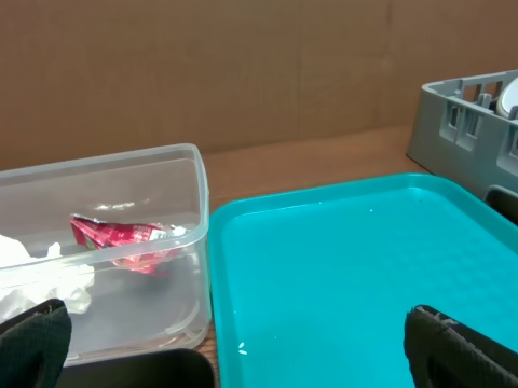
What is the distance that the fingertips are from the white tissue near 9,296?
27.3 centimeters
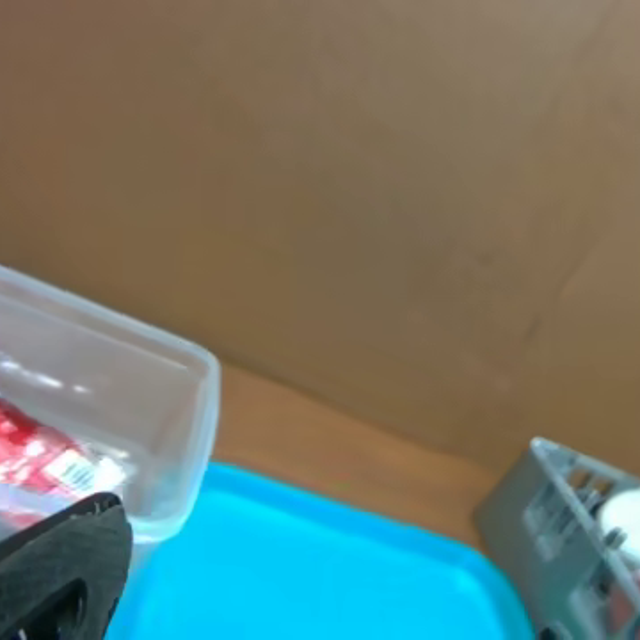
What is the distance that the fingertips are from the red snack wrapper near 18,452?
32.5 centimeters
